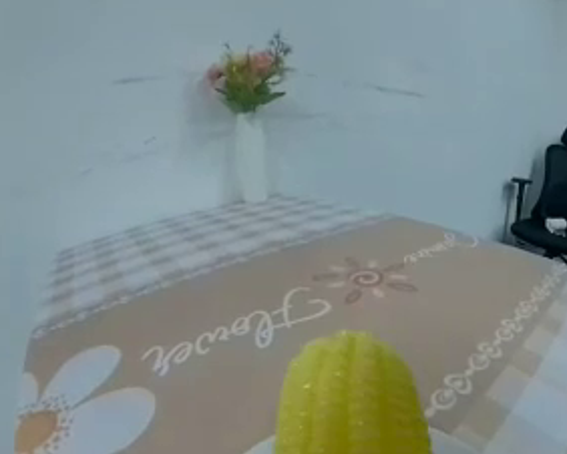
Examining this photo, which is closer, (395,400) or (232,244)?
(395,400)

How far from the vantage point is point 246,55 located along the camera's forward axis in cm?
65.2

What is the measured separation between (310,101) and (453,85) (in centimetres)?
71.3

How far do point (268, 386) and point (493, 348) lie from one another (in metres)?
0.172

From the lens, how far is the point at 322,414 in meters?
0.074

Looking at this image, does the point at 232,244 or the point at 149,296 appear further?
the point at 232,244

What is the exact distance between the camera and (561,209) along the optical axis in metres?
1.420

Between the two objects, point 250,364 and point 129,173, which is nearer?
point 250,364

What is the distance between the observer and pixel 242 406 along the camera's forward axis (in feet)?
0.549

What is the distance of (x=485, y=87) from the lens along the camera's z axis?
4.148 feet

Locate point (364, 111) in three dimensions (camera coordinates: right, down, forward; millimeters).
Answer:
(243, -376, 970)

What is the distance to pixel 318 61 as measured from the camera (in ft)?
2.801

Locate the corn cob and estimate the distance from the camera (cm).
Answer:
(350,416), 6.9 cm

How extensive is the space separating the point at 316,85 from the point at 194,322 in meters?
0.783

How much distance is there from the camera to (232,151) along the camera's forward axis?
2.571ft

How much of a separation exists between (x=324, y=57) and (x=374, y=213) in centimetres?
52.5

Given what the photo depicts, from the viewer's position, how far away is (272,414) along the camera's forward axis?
157mm

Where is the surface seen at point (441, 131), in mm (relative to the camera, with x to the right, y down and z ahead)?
(612, -421, 1167)
